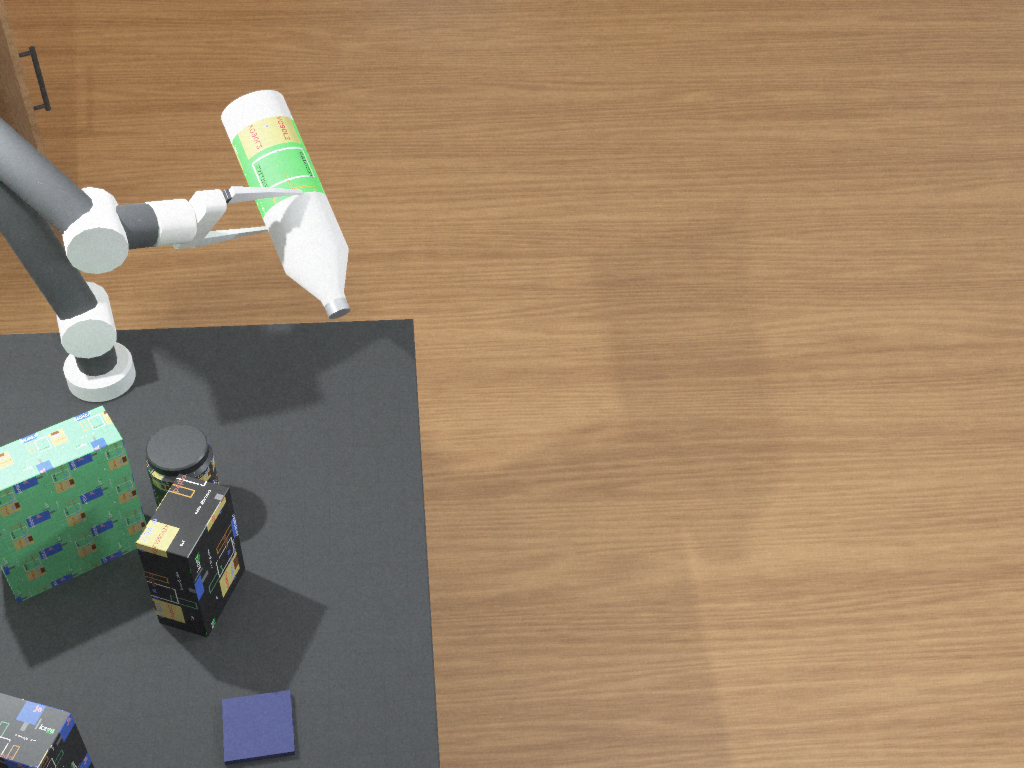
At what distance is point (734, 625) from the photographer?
228.9 centimetres

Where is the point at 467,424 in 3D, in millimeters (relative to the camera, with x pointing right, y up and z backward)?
(-89, -81, -2585)

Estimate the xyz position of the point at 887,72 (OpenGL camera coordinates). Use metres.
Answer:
(1.010, 0.838, -3.492)

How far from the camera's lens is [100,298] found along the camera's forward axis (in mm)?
1707

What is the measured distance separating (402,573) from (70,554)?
1.297ft

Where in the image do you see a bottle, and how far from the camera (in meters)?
(293,216), 1.662 meters

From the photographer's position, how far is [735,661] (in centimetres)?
224.0

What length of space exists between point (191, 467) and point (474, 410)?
110.4cm

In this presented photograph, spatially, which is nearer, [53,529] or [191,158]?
[53,529]

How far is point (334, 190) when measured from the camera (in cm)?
306.6

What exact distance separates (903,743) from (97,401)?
1392mm

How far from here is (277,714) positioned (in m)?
1.452

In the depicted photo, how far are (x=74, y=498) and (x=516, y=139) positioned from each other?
1960 mm

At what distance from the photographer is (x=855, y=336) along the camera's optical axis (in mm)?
2797

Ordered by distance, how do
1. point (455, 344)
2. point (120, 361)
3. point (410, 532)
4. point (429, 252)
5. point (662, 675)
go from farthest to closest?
point (429, 252), point (455, 344), point (662, 675), point (120, 361), point (410, 532)

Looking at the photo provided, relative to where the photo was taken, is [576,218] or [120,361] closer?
[120,361]

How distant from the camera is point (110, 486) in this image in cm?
150.8

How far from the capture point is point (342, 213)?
118.50 inches
